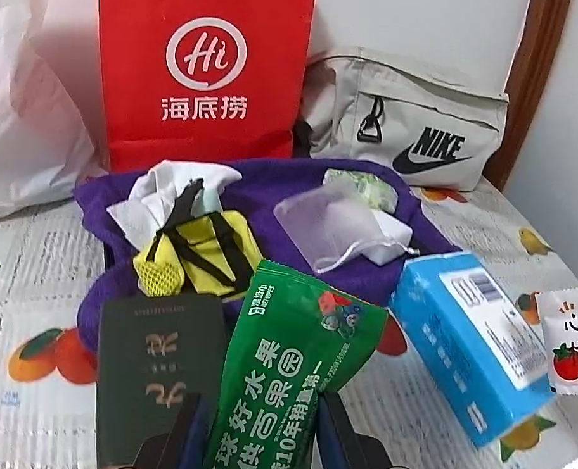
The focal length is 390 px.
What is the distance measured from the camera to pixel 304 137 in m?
0.530

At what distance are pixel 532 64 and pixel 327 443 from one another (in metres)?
0.807

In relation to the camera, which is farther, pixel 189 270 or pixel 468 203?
pixel 468 203

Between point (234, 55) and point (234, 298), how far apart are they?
0.868ft

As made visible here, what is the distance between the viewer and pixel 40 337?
25.2 cm

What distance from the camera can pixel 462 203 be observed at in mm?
556

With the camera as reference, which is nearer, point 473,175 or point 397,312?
point 397,312

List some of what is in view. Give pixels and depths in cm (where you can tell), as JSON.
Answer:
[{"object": "clear drawstring pouch", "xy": [328, 227]}, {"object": "grey Nike bag", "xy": [407, 126], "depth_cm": 49.1}, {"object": "long green snack packet", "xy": [274, 436], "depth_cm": 10.5}, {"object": "blue tissue box", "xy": [471, 347], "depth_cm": 25.1}, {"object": "yellow mesh pouch", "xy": [198, 256]}, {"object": "dark green box", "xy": [154, 373], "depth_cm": 18.7}]

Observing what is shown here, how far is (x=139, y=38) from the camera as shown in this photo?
0.350m

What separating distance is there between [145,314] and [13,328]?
0.144 m

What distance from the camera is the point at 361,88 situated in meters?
0.476

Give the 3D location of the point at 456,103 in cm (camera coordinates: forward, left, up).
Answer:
(51.5, -24.5, 20.1)

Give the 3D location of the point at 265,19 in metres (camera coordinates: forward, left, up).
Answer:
(0.376, 0.020, 0.235)

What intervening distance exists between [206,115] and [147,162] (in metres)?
0.092

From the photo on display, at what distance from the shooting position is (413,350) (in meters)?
0.311

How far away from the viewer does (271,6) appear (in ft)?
1.208

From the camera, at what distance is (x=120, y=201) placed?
366 millimetres
